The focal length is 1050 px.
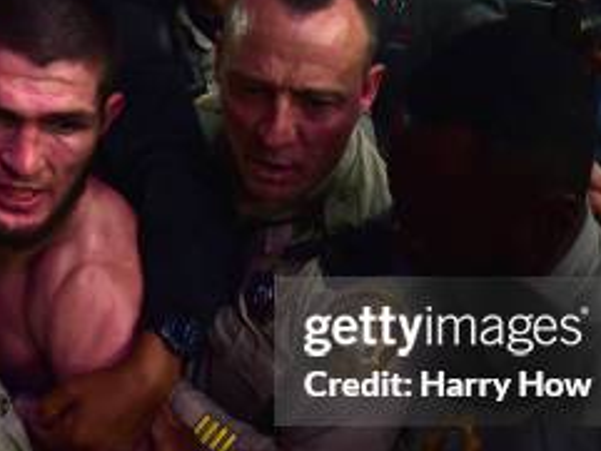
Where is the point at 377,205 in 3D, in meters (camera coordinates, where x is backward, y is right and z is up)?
(-1.95, 0.14, 0.04)

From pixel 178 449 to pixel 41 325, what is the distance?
29 centimetres

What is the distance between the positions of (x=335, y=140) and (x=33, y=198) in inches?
21.9

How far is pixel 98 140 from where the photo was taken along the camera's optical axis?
1720 mm

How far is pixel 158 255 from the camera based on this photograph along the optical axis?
1665mm

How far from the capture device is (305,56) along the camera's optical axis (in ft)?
6.00

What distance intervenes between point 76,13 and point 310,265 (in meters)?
0.55

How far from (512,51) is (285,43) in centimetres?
39

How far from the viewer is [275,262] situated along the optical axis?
173 cm

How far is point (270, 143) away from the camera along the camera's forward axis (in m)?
1.80

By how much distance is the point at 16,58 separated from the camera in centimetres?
158

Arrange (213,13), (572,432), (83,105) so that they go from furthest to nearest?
1. (213,13)
2. (83,105)
3. (572,432)

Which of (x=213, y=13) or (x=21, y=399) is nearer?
(x=21, y=399)

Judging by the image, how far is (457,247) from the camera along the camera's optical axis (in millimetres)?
1500

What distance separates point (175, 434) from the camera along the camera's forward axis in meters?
1.57

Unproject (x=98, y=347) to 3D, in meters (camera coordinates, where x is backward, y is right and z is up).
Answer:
(-1.57, -0.30, -0.18)

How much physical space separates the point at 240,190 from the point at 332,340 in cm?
44

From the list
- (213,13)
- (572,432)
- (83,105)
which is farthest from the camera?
(213,13)

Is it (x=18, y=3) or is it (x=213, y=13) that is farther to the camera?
(x=213, y=13)

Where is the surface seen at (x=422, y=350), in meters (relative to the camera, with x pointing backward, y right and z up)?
(-1.48, 0.16, -0.17)

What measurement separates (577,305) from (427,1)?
5.74ft

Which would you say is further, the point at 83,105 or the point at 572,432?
the point at 83,105

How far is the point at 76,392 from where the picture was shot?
1490mm
